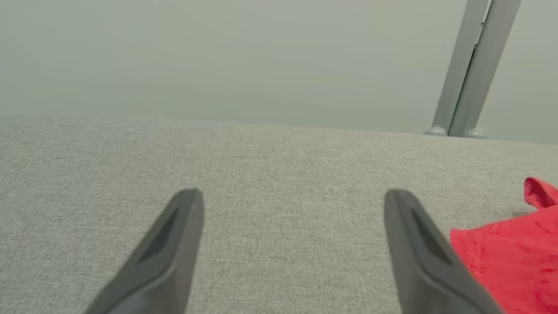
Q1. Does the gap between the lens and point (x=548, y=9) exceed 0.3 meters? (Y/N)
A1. Y

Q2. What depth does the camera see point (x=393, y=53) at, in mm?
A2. 684 millimeters

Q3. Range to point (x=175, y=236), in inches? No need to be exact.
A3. 3 inches

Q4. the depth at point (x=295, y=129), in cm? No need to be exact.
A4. 43 centimeters

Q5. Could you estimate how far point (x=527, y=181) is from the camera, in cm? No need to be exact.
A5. 30 centimeters

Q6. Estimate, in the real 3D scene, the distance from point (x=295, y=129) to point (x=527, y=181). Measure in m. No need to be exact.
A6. 0.20 meters

